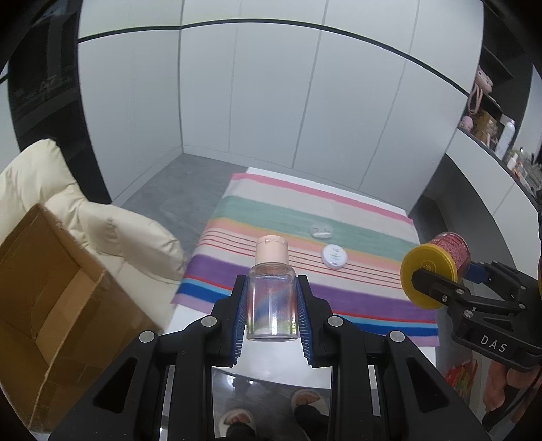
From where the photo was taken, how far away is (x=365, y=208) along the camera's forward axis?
0.568 meters

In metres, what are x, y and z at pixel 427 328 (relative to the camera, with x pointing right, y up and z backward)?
(0.355, -0.223, -0.327)

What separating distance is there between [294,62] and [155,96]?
0.858 metres

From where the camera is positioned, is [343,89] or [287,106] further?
[287,106]

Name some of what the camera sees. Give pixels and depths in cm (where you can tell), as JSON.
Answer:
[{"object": "dark panel", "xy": [44, 92]}, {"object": "glossy white table", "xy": [271, 373], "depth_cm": 26.8}, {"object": "white cabinet doors", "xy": [301, 101], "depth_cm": 101.1}, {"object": "clear bottle", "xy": [272, 305]}]

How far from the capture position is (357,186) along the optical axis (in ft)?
4.214

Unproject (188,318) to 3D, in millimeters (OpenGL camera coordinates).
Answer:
(-137, -150, -309)

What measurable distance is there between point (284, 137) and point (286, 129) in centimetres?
5.9

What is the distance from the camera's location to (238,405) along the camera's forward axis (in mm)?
523

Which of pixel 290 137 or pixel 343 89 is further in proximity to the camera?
pixel 290 137

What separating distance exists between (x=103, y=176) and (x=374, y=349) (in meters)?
1.273

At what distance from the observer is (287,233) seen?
18.30 inches

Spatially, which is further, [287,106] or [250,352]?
[287,106]

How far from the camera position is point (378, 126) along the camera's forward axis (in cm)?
95.5

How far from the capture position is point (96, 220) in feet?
1.116

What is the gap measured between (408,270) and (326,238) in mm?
326

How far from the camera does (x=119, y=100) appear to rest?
0.722 meters

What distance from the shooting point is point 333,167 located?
1252 millimetres
